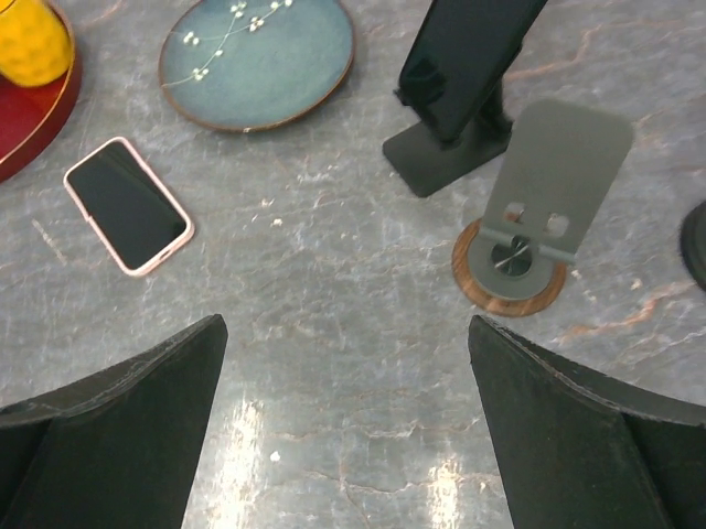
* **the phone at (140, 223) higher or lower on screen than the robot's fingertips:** Higher.
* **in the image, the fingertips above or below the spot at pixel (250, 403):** Above.
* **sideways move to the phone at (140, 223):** Left: 19.6 cm.
